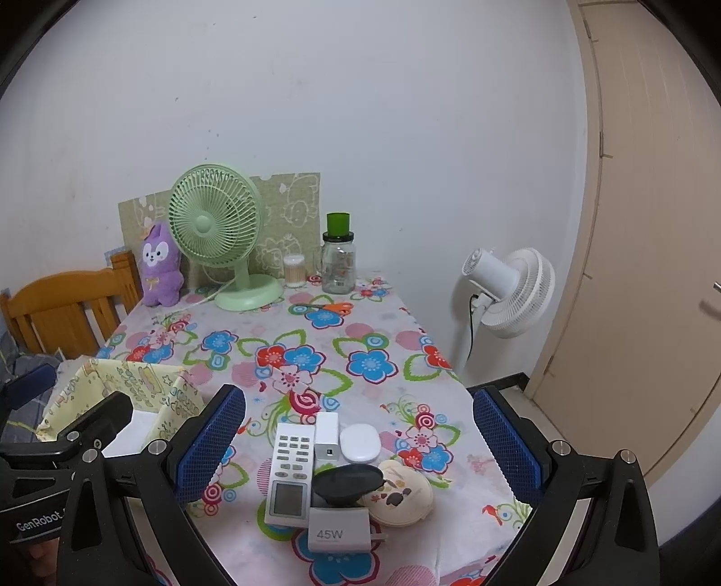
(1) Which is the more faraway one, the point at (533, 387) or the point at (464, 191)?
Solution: point at (533, 387)
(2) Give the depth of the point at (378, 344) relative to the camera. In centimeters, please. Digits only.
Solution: 48.6
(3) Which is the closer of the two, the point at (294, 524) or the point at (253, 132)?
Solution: point at (294, 524)
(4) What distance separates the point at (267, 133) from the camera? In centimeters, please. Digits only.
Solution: 56.3
